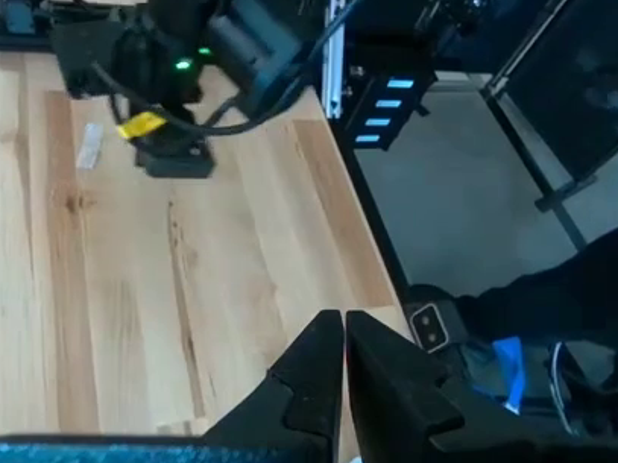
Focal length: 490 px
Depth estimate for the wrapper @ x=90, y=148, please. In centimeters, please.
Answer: About 52.8cm from the camera.
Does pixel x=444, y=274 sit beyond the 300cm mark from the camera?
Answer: nope
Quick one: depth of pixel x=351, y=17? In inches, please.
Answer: 27.7in or so.
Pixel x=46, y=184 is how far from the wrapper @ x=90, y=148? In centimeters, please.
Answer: Best guess: 6.5cm.
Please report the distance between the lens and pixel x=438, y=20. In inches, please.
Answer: It's 30.7in away.
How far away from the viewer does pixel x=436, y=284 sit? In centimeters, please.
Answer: It's roughly 161.8cm from the lens.
